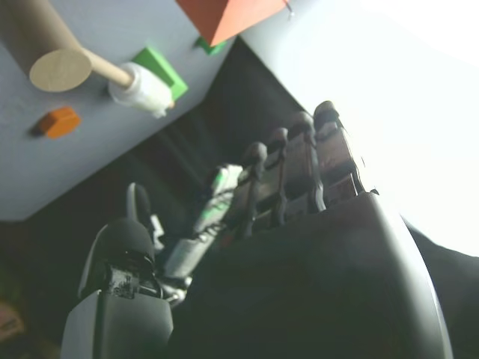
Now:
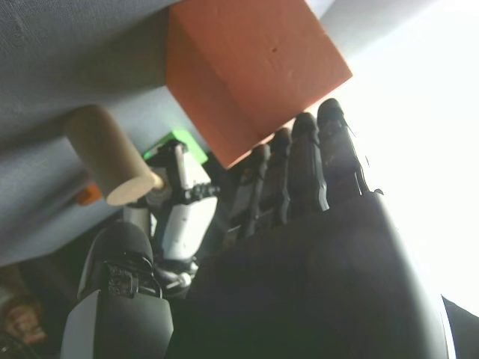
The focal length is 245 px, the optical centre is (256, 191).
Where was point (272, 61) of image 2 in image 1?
out of view
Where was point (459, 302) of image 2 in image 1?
[448, 245]
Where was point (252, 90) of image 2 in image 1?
out of view
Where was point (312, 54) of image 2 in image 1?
out of view
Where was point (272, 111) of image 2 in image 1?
out of view
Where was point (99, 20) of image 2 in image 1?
out of view
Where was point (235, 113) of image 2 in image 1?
out of view
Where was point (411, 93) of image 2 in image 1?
[398, 21]
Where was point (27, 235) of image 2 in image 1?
out of view
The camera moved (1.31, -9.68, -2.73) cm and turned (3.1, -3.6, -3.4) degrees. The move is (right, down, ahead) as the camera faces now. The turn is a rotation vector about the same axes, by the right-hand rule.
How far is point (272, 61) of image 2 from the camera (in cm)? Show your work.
In image 1: out of view, so can't triangulate
Depth ≈ 17.5 cm
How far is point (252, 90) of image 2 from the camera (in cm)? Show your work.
In image 1: out of view, so can't triangulate
Depth ≈ 16.9 cm
